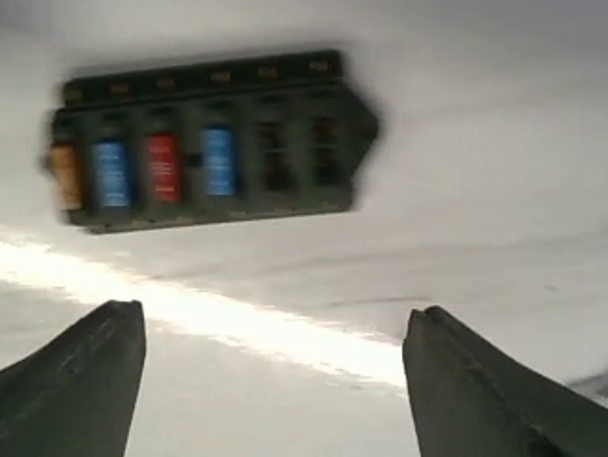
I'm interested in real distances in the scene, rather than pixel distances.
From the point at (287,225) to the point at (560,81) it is 10cm.
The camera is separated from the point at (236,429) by 28cm.
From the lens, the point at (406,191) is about 25cm away.
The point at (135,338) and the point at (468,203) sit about 14cm from each other.
